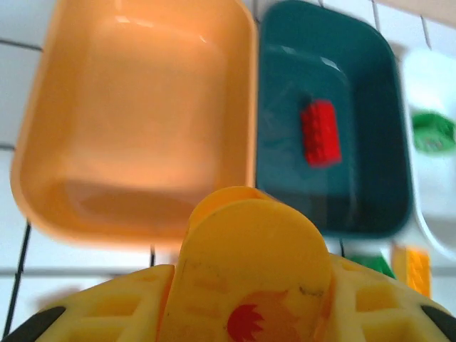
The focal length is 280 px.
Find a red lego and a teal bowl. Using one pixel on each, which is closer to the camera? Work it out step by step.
Red lego: pixel (322, 146), depth ≈ 29.6 cm
Teal bowl: pixel (320, 53), depth ≈ 35.0 cm
Comparison: 29.6 < 35.0
Answer: red lego
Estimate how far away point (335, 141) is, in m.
0.298
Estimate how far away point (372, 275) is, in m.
0.075
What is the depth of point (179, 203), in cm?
26.4
